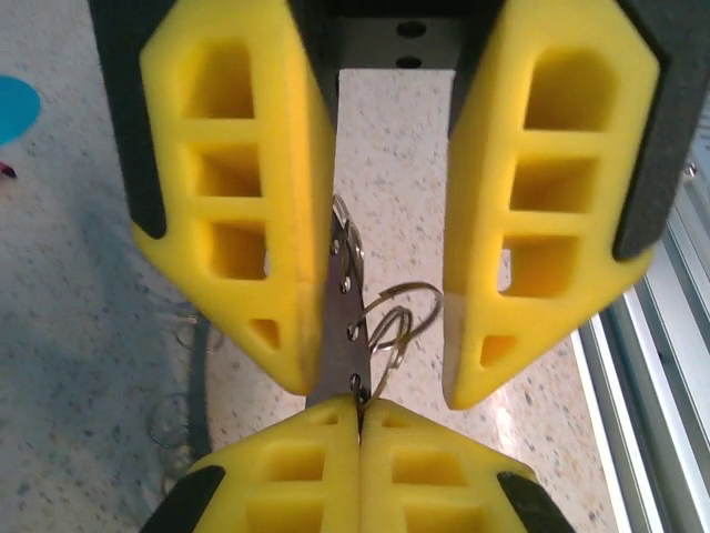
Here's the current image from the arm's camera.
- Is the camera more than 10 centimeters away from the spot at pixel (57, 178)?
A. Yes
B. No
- A.
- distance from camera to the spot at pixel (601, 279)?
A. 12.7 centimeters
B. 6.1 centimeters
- B.
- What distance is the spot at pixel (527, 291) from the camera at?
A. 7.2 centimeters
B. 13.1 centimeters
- A.
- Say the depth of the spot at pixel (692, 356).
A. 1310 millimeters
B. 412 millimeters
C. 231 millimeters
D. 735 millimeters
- C.
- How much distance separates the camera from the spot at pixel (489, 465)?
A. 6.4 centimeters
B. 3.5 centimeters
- A.
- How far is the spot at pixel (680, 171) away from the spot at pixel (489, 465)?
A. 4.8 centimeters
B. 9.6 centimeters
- A.
